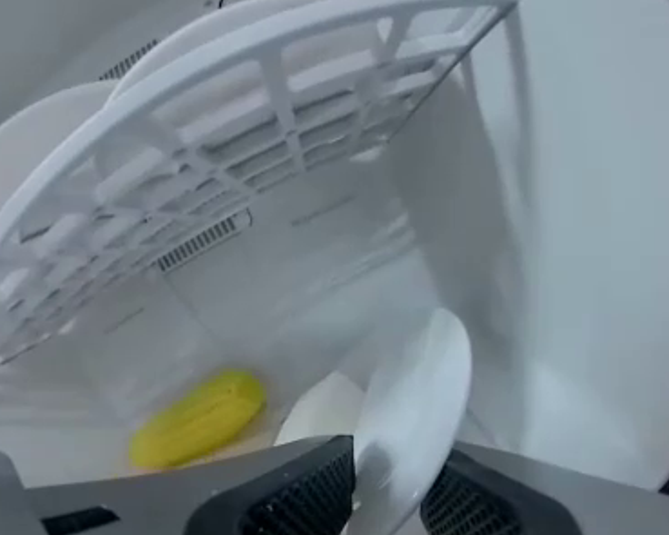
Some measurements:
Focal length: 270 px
**Question:** Okay, the surface at [523, 87] versus the surface at [387, 276]: which one's closer to the camera?
Options: the surface at [523, 87] | the surface at [387, 276]
**Answer:** the surface at [523, 87]

**Question:** Checking: how far is the surface at [185, 330] from the yellow corn cob @ [200, 414]?
Options: 7 centimetres | 4 centimetres | 12 centimetres
**Answer:** 7 centimetres

**Question:** Please tell me the depth of the yellow corn cob @ [200, 414] as seen from the camera.
Options: 10 centimetres | 71 centimetres | 20 centimetres | 38 centimetres
**Answer:** 20 centimetres

